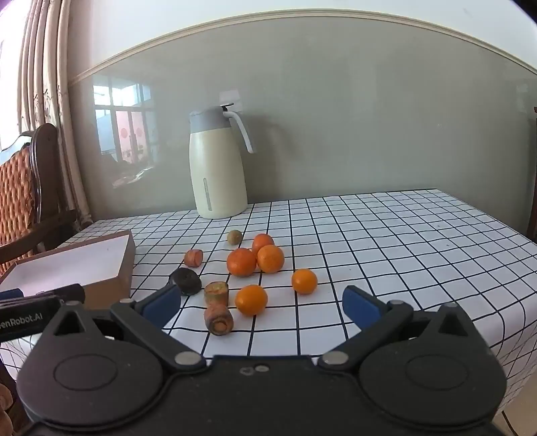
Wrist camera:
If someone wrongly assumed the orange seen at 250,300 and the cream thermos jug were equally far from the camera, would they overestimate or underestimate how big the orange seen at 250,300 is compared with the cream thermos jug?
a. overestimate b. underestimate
a.
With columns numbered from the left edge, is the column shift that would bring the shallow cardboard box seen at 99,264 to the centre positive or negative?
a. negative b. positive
b.
